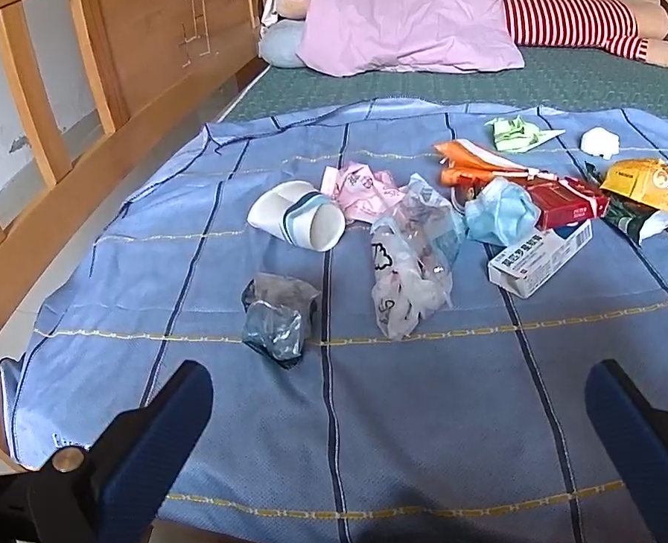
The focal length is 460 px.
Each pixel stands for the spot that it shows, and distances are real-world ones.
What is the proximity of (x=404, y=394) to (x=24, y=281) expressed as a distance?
0.434 metres

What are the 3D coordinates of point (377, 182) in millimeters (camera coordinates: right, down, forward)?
(45, -92, 468)

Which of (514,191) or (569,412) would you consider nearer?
(569,412)

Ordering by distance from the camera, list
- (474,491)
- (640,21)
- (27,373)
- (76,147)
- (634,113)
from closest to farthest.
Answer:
(474,491) < (27,373) < (76,147) < (634,113) < (640,21)

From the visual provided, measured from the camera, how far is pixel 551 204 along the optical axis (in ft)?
1.390

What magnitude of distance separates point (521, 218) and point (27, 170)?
1.890 feet

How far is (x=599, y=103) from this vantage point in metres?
0.721

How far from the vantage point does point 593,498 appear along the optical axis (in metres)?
0.252

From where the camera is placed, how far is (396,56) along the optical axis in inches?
35.12

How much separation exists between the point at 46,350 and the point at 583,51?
1296 mm

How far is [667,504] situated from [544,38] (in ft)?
4.033

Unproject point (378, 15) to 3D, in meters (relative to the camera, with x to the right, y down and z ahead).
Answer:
(0.086, -0.570, 0.905)

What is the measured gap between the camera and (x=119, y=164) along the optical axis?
2.009ft

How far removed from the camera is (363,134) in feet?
2.251

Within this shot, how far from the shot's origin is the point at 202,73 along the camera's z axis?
0.828 m

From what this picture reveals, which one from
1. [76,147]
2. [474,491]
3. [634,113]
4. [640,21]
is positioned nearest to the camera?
[474,491]

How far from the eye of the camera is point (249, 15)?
101.6cm

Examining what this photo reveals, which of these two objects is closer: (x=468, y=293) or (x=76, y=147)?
(x=468, y=293)

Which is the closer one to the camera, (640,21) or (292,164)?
(292,164)

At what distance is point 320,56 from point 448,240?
0.695m

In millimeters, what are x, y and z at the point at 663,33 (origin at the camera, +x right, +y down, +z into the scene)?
(878, -642, 878)

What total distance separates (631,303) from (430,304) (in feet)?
0.642

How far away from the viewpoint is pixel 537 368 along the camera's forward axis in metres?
0.337
